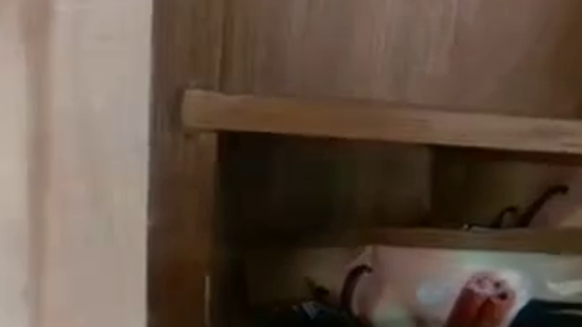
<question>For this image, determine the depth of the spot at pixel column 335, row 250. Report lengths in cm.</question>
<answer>About 10.2 centimeters.</answer>
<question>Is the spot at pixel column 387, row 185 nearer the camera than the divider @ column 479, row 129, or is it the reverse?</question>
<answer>The divider @ column 479, row 129.</answer>
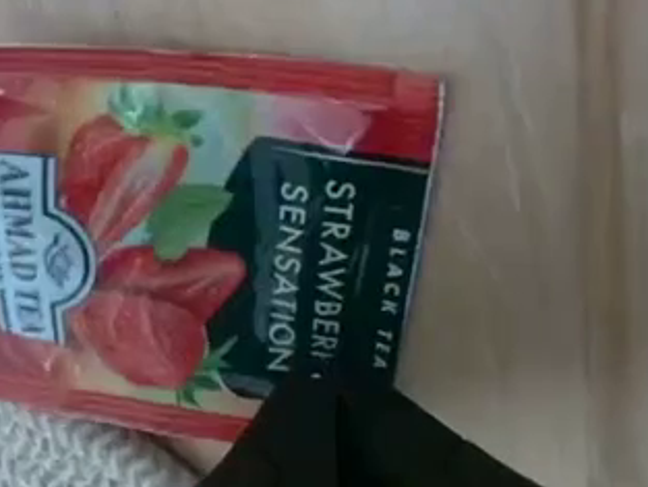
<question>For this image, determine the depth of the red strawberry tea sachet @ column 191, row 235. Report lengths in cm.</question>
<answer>About 9.7 centimeters.</answer>
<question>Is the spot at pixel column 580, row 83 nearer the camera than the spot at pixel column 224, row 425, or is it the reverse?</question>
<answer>The spot at pixel column 580, row 83.</answer>
